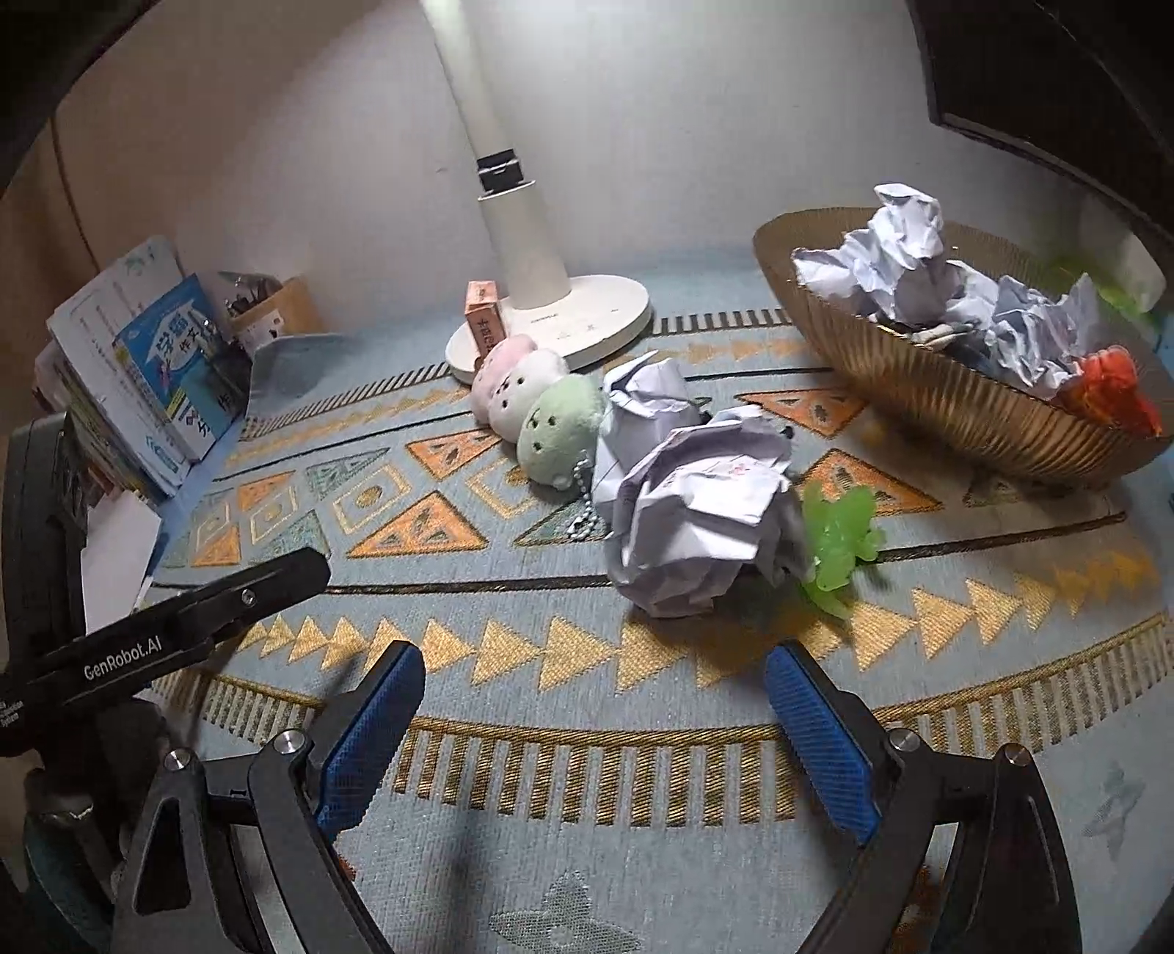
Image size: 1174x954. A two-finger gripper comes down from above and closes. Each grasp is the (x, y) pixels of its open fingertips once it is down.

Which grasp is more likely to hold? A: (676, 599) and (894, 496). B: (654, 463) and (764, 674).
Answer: B

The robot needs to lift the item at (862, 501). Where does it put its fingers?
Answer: [[591, 598], [828, 492]]

